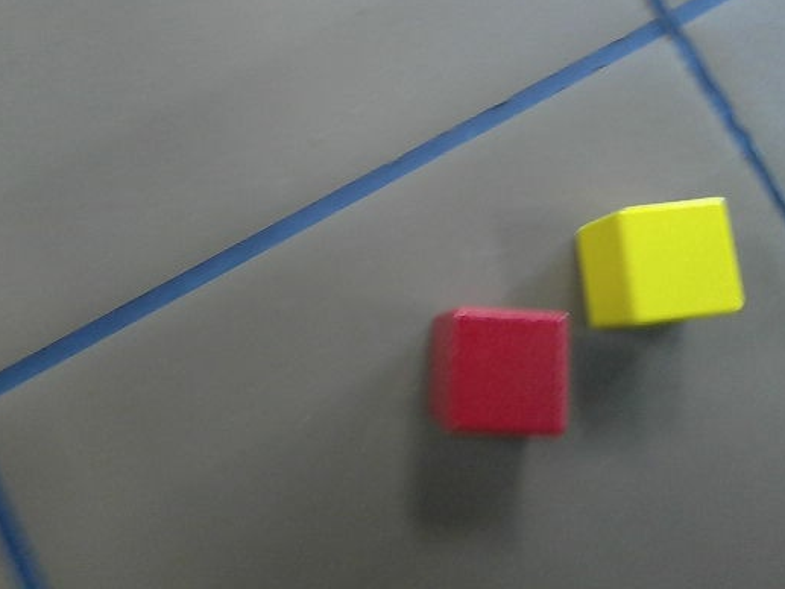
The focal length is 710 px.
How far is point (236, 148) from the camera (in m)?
0.352
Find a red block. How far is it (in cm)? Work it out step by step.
Pixel: (498, 375)
Endpoints: (497, 432), (501, 309)
Span in the image = sqrt((501 - 497)**2 + (432 - 309)**2) = 123 px
Real span ~ 5.0 cm
Depth = focal length * real span / span in the image = 710 * 5.0 / 123 = 28.9 cm
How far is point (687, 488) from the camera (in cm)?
33.5
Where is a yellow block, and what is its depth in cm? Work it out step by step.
Pixel: (656, 261)
Endpoints: (582, 274), (736, 251)
Span in the image = sqrt((736 - 582)**2 + (274 - 251)**2) = 156 px
Real span ~ 6.6 cm
Depth = focal length * real span / span in the image = 710 * 6.6 / 156 = 30.0 cm
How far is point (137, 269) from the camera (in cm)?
34.0
